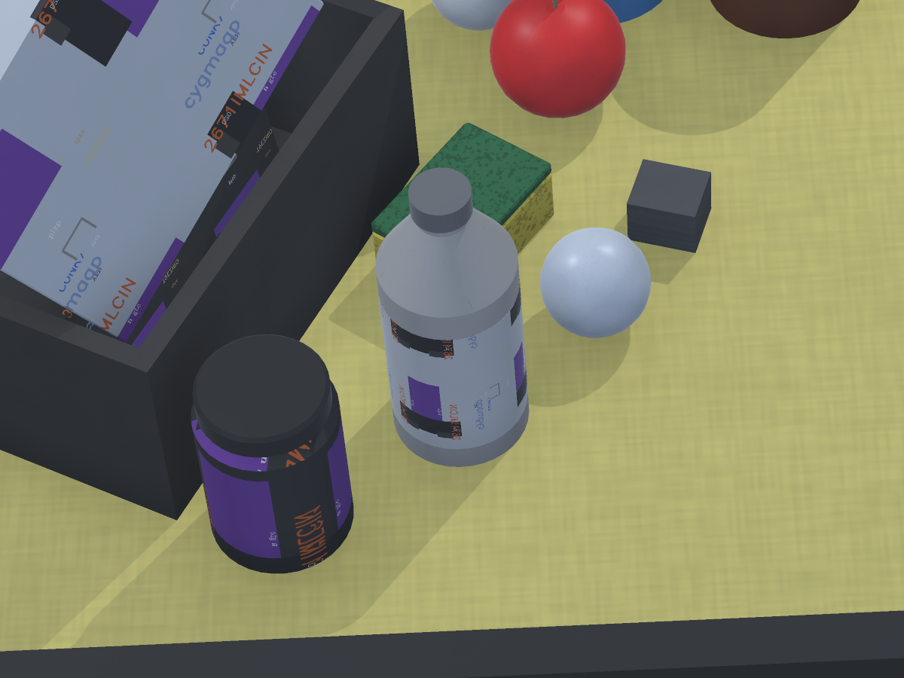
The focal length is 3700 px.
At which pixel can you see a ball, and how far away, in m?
(595,282), 1.866 m

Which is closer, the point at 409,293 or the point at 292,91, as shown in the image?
the point at 409,293

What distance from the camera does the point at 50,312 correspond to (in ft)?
6.027

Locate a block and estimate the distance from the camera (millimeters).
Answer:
(669, 206), 1922 millimeters

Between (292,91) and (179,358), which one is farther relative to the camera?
(292,91)

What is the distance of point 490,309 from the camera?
1.774 m

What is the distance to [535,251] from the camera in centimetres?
194.7

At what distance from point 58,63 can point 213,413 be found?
0.181 m

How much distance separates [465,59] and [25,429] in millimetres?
347

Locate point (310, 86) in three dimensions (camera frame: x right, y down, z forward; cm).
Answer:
(-7.5, -13.4, 196.4)

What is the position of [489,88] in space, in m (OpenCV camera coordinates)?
(0.020, -0.137, 2.021)

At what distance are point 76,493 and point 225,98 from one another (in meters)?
0.223

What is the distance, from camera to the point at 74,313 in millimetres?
1838

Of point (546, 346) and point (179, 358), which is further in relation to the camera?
point (546, 346)

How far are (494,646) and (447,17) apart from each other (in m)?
0.775

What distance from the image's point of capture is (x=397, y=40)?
1902mm

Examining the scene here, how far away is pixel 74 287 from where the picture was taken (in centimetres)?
176.7

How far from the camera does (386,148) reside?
1939mm

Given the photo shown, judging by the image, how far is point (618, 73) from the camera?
6.489 feet
